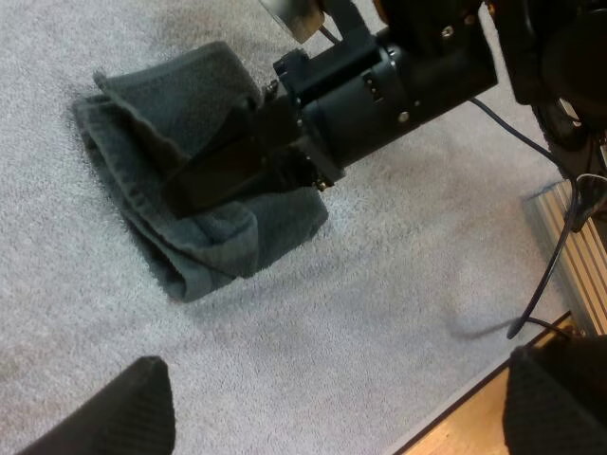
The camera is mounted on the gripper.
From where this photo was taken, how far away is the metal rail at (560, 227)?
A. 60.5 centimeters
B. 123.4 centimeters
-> A
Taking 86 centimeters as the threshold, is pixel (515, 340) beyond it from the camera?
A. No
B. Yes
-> A
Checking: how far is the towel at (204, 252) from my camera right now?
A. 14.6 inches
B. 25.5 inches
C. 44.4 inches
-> A
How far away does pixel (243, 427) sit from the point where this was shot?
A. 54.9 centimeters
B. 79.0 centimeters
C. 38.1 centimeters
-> C
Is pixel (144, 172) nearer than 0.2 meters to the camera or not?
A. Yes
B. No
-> B
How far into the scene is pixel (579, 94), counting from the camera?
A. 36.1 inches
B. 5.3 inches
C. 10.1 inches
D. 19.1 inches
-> C
